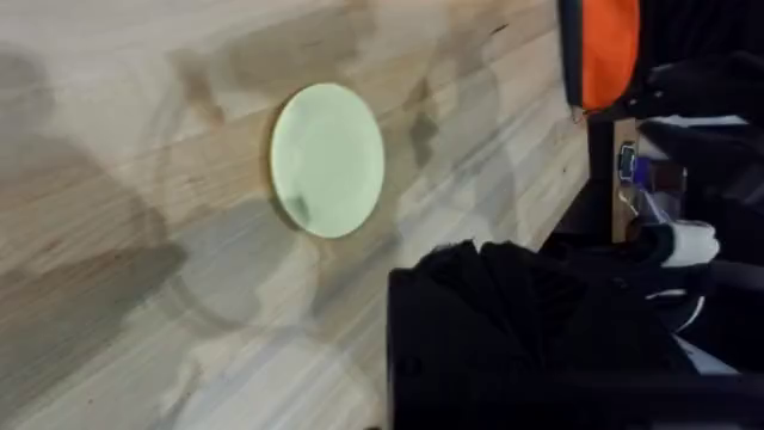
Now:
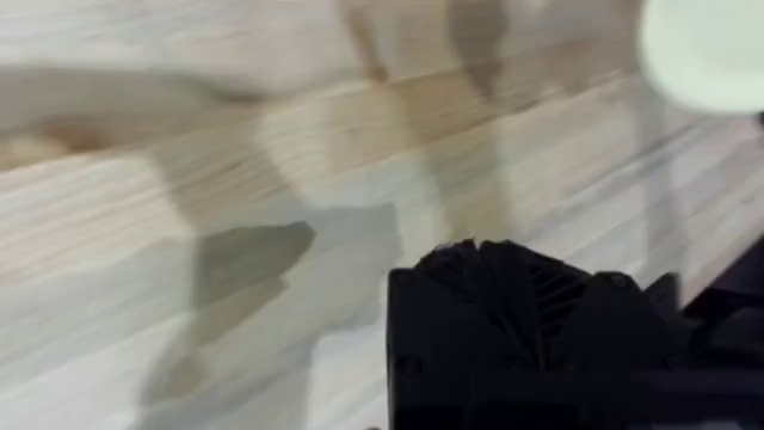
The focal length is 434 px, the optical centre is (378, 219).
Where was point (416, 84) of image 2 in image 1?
[260, 116]
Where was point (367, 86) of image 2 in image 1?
[205, 127]
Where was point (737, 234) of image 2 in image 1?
[559, 199]
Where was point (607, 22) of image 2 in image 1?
[438, 30]
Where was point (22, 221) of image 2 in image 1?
out of view
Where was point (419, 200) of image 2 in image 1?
[280, 232]
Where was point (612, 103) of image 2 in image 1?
[451, 105]
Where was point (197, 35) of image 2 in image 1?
out of view
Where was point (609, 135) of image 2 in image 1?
[451, 135]
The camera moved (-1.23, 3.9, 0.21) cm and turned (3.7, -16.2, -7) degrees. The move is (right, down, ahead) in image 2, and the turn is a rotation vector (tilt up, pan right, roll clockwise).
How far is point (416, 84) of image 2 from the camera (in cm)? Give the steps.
Match in image 1: (260, 116)
Lens distortion: small
Corrected for the turn = (260, 116) rotated by (-3.7, 16.2, 7) degrees = (397, 142)
Shift in y = 142 − 84 = 58 px
Pixels from centre = 142 − 219 = -77 px
Depth = (focal length × move down − pixels from centre × move ahead) ÷ shift = (434 × 3.9 − (-77) × 0.21) ÷ 58 = (1692.6 − (-16.17)) ÷ 58 = 1708.77 ÷ 58 = 29.5 cm
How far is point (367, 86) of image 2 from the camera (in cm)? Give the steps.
Match in image 1: (205, 127)
Lens distortion: small
Corrected for the turn = (205, 127) rotated by (-3.7, 16.2, 7) degrees = (347, 149)
Shift in y = 149 − 86 = 63 px
Pixels from centre = 149 − 219 = -70 px
Depth = (focal length × move down − pixels from centre × move ahead) ÷ shift = (434 × 3.9 − (-70) × 0.21) ÷ 63 = (1692.6 − (-14.7)) ÷ 63 = 1707.3 ÷ 63 = 27.1 cm
